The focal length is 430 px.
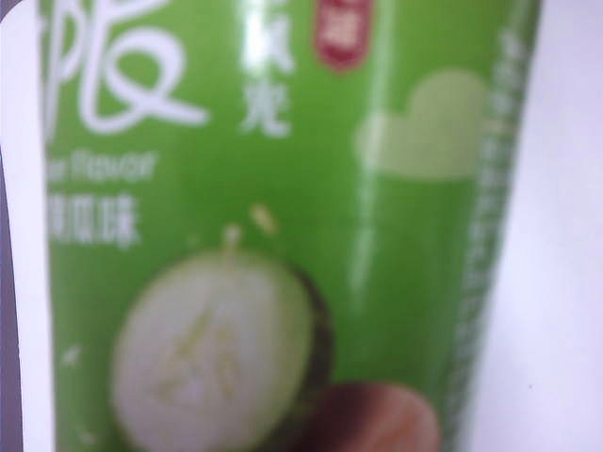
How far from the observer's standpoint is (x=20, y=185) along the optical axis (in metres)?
0.335

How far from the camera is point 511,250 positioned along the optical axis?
9.02 inches

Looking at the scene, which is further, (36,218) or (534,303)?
(36,218)

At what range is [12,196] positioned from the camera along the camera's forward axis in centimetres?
33.5

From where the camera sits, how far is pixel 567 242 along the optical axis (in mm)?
222

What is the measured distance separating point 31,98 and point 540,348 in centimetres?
40.0

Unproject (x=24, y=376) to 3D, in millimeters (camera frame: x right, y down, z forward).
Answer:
(-203, 106, 306)

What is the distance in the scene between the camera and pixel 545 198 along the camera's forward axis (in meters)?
0.229

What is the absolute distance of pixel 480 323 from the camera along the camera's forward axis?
226 millimetres

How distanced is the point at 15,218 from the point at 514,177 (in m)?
0.352

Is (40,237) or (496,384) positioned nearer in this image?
(496,384)

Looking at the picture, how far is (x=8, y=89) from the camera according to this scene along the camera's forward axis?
1.166 feet

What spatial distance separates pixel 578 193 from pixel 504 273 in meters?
0.056

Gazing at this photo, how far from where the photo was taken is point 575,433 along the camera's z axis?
208 mm

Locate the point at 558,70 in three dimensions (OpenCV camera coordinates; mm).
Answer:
(137, -87, 237)

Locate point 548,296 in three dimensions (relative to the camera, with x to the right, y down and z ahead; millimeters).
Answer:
(123, 35, 221)

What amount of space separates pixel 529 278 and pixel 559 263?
0.053 ft

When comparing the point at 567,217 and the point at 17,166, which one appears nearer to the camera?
the point at 567,217

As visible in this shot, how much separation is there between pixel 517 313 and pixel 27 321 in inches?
12.83

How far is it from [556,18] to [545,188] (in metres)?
0.099

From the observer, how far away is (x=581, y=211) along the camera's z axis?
0.223 m
